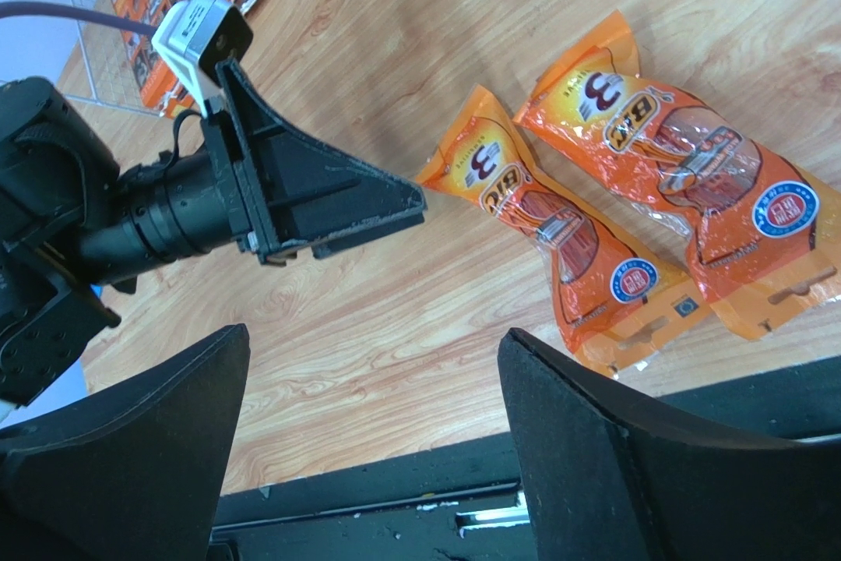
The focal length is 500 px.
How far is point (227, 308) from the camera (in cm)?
54.2
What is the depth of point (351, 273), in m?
0.421
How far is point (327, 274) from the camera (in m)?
0.439
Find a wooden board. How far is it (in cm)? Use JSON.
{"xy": [380, 322], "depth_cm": 40.3}
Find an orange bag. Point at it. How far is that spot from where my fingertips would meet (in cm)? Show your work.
Where the fingertips would meet: pixel (369, 336), depth ≈ 14.9 cm
Orange bag: pixel (781, 254), depth ≈ 22.2 cm
Ahead = object depth − fingertip depth = 22.2 − 14.9 = 7.3 cm
Right of the fingertips ≈ 18.3 cm
Down from the fingertips ≈ -2.8 cm
Distance = √(ahead² + right² + down²) = √(7.3² + 18.3² + (-2.8)²) = 19.9 cm
